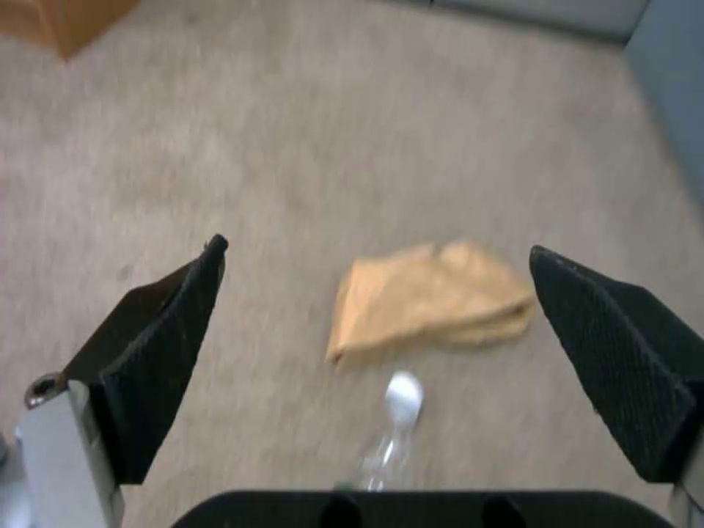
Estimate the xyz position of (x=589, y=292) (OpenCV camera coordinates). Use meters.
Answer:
(0.063, 0.005, 0.095)

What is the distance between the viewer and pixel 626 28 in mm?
646

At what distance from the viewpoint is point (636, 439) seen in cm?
8.0

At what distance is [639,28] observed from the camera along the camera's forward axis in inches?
25.24

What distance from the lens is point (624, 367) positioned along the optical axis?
0.08 metres

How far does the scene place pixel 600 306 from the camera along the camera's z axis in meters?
0.09

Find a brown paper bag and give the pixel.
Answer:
(432,298)

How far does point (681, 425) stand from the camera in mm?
70

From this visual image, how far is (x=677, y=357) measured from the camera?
7.4 centimetres

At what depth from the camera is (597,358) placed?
0.09 meters
